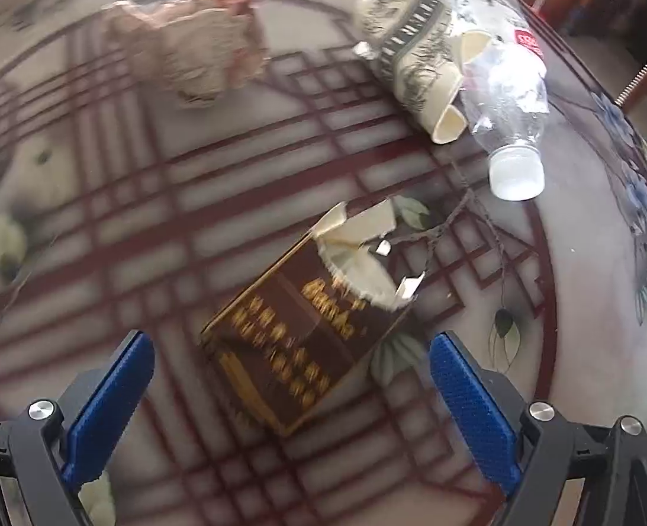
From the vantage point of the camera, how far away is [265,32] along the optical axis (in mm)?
206

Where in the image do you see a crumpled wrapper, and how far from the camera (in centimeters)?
[203,45], 13.7 centimeters

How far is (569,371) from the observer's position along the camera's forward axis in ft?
0.543

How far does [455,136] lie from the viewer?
0.625 ft

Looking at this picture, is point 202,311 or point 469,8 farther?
point 469,8

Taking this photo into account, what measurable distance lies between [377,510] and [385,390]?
0.184 ft

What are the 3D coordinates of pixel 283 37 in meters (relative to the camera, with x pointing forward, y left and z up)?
(0.207, 0.024, 0.149)

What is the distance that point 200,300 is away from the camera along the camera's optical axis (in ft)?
0.485

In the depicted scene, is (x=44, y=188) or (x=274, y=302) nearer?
(x=274, y=302)

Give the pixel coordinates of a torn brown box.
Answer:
[310,329]

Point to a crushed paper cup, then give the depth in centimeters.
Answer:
[411,57], 16.4 centimeters

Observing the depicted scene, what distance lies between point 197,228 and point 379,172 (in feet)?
0.312

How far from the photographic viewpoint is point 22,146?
0.153 meters

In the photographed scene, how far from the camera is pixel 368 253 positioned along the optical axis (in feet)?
0.453

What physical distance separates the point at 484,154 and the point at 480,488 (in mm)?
185

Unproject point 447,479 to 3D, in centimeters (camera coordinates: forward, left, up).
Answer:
(13.9, -5.8, -10.0)

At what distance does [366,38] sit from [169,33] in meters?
0.111

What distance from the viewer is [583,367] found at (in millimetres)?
168

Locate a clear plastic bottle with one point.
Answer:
(499, 74)

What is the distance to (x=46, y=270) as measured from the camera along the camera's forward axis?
137 millimetres

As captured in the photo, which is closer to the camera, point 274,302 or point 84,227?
point 274,302
